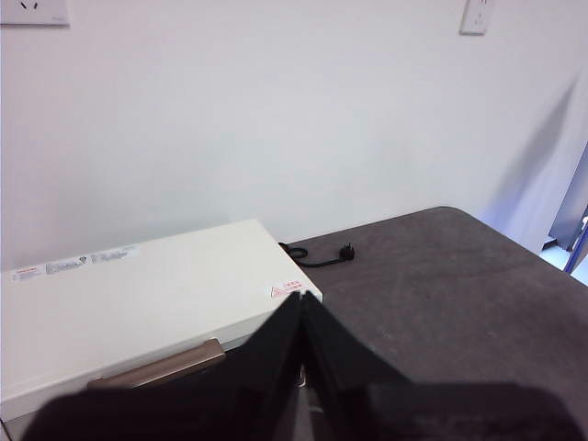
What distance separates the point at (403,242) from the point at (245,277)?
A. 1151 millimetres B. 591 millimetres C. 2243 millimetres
B
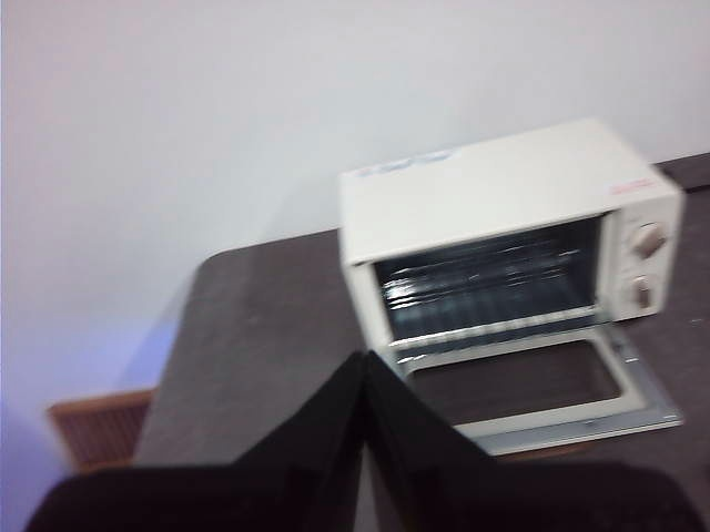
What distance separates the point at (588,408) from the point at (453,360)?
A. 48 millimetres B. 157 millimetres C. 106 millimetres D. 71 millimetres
B
